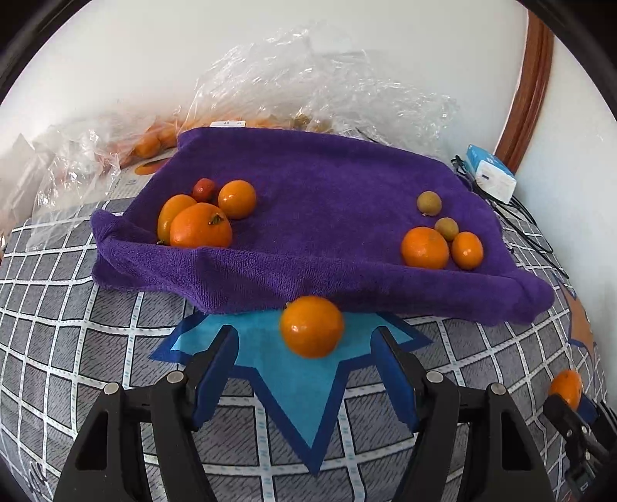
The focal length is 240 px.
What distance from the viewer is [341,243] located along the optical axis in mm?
182

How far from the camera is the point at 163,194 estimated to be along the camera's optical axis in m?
0.17

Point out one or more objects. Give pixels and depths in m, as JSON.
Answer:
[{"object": "purple towel", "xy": [328, 201], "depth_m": 0.216}, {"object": "small red fruit", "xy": [203, 188], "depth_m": 0.183}, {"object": "loose orange", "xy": [311, 326], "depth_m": 0.115}]

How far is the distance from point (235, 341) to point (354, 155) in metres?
0.25

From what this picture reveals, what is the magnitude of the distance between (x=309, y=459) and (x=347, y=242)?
0.499 feet

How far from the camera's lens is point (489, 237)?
7.18 inches

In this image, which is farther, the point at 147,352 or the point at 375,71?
the point at 375,71

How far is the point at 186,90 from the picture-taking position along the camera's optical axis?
0.28m

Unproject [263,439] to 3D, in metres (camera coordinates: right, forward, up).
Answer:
(-0.021, 0.095, -0.085)

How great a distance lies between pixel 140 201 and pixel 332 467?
21.6 centimetres

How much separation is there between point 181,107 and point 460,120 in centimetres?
54.9

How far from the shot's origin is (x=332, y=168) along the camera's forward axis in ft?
0.86

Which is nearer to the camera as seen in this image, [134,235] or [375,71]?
[134,235]

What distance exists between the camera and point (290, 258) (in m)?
0.12

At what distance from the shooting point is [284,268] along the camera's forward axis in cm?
12.4

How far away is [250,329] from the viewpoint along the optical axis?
0.13 meters

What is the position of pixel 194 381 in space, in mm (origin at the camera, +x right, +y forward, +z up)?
(-38, 69, -39)

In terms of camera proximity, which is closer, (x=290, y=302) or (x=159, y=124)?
(x=290, y=302)
